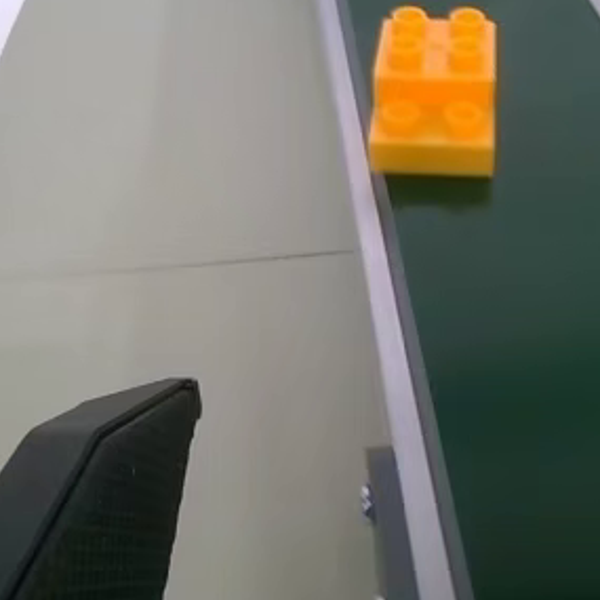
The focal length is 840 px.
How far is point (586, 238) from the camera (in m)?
0.190
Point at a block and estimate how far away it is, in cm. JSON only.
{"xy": [434, 81], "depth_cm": 20.3}
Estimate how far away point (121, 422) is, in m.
0.082
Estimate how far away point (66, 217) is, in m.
0.325
